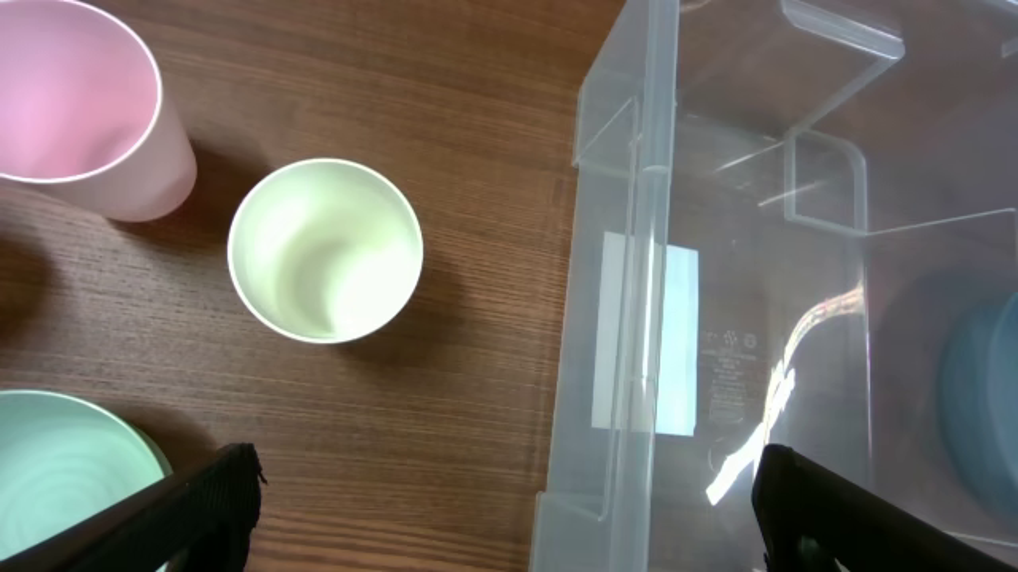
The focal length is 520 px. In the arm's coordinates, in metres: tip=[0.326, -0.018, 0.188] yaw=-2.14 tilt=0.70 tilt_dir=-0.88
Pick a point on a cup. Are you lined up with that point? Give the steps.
Cup: pixel (326, 240)
Where the gripper would land if lowered vertically: (413, 419)
Offset right in the picture ≈ -0.053 m
Offset up in the picture ≈ 0.096 m
Picture right, in the arm's axes = (cos(yaw), sin(yaw)) = (cos(-2.14), sin(-2.14)) = (-0.539, -0.842)
Picture up, in the arm's axes = (-sin(yaw), cos(yaw)) = (0.842, -0.539)
Move = offset right × picture right + offset up × picture up = -0.053 × (-0.539, -0.842) + 0.096 × (0.842, -0.539) = (0.109, -0.007) m
New position = tip + move = (0.326, -0.018) + (0.109, -0.007) = (0.435, -0.025) m
Distance to move = √(0.109² + (-0.007)²) = 0.109 m
Lined up (within 0.02 m)? 0.109 ≥ 0.02, so no
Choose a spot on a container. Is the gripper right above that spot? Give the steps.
Container: pixel (797, 124)
Where the gripper would land if lowered vertically: (413, 419)
Offset right in the picture ≈ 0.262 m
Offset up in the picture ≈ 0.208 m
Picture right, in the arm's axes = (cos(yaw), sin(yaw)) = (cos(-2.14), sin(-2.14)) = (-0.539, -0.842)
Picture up, in the arm's axes = (-sin(yaw), cos(yaw)) = (0.842, -0.539)
Move = offset right × picture right + offset up × picture up = 0.262 × (-0.539, -0.842) + 0.208 × (0.842, -0.539) = (0.034, -0.333) m
New position = tip + move = (0.326, -0.018) + (0.034, -0.333) = (0.360, -0.351) m
Distance to move = √(0.034² + (-0.333)²) = 0.335 m
Lined up (within 0.02 m)? 0.335 ≥ 0.02, so no
